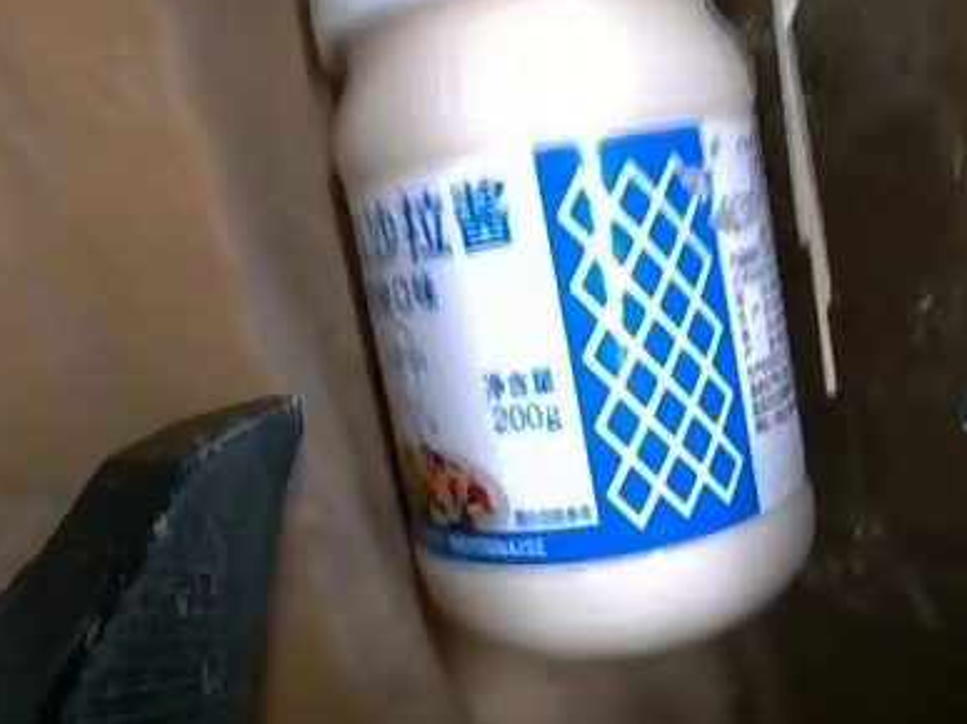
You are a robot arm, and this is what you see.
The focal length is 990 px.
- For the blue-patterned label located at (578,295), is its width over 4.7 inches?
(A) Yes (B) No
- (B) No
- how far away is the jar located at (550,161) from the camera in this shot
(A) 1.2 inches (B) 2.2 inches (C) 4.1 inches (D) 7.6 inches
- (C) 4.1 inches
- Judging from the image, how far is the blue-patterned label located at (578,295) from the jar located at (550,161)?
- 0.6 inches
- Depth estimate for the blue-patterned label located at (578,295), please.
(A) 4.2 inches (B) 6.0 inches (C) 8.6 inches (D) 12.3 inches
- (A) 4.2 inches
